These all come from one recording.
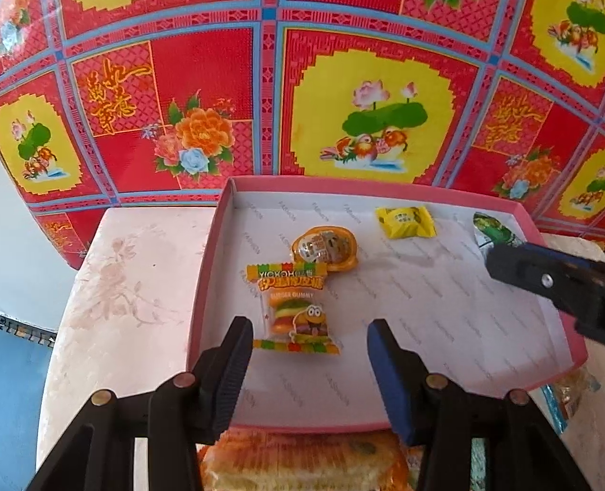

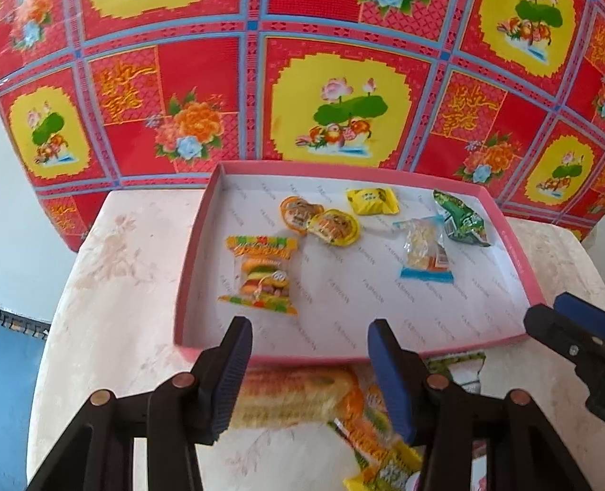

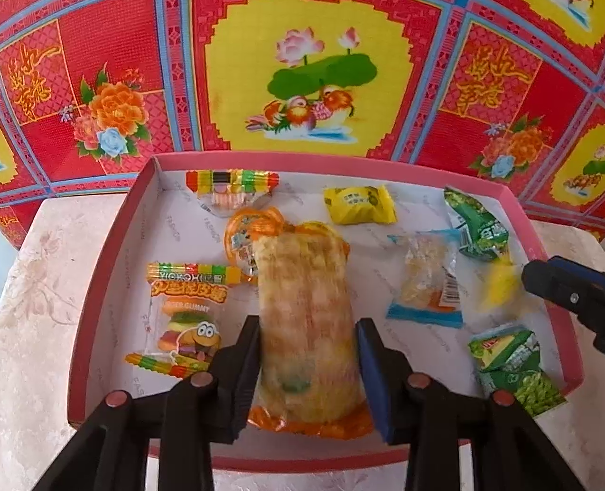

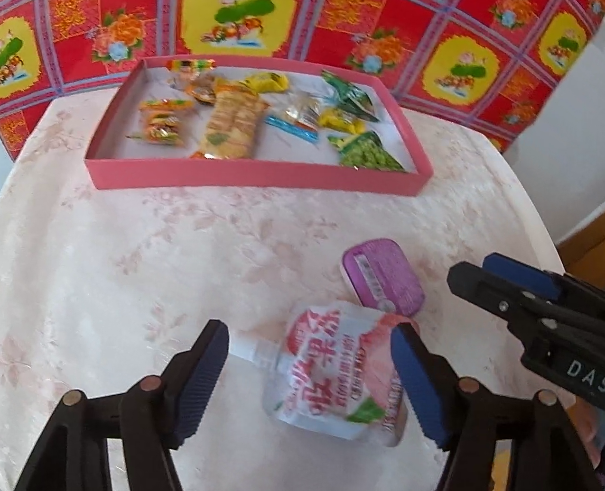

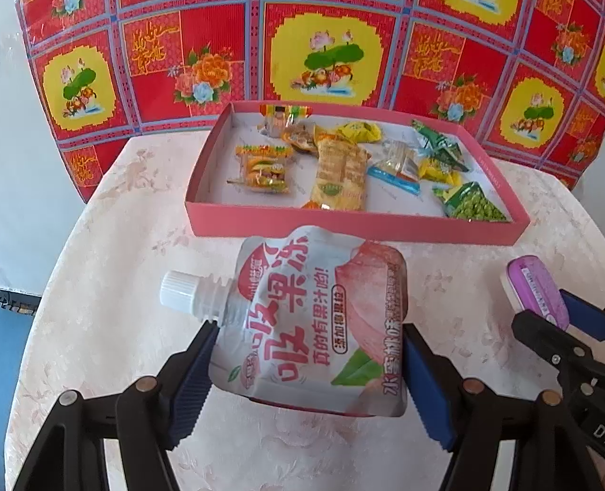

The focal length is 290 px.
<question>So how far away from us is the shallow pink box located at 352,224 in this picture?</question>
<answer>7.6 in.</answer>
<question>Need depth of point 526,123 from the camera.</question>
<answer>11.3 in.</answer>
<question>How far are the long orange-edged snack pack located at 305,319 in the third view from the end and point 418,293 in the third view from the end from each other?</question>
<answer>3.0 in.</answer>
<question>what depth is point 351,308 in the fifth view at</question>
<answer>4.1 in.</answer>
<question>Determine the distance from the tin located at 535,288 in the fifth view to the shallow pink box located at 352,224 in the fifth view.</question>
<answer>5.0 in.</answer>
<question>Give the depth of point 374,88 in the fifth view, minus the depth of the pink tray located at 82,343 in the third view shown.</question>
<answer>7.1 in.</answer>
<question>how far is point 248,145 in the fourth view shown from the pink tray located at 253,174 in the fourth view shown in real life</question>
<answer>1.1 in.</answer>
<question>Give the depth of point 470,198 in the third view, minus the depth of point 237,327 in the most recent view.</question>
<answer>3.1 in.</answer>
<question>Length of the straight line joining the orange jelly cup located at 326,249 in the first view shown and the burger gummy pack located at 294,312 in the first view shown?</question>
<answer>2.1 in.</answer>
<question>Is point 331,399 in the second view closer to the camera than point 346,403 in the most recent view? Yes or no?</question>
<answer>No.</answer>
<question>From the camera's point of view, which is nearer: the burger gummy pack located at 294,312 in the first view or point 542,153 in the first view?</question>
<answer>The burger gummy pack located at 294,312 in the first view.</answer>
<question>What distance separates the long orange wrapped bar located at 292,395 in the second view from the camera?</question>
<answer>4.9 in.</answer>
